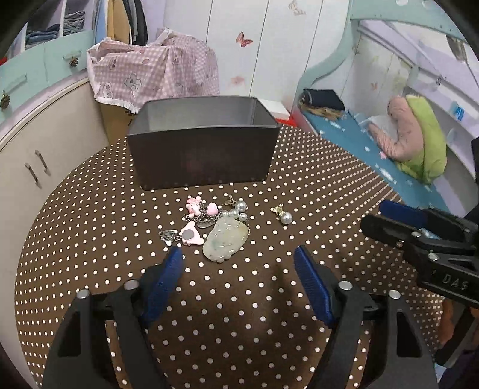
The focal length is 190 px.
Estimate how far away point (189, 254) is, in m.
0.142
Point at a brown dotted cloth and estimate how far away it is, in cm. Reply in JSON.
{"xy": [238, 323], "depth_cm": 11.0}
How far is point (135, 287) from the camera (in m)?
0.067
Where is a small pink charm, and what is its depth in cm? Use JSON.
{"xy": [190, 235], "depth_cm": 14.6}
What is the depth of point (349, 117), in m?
1.335
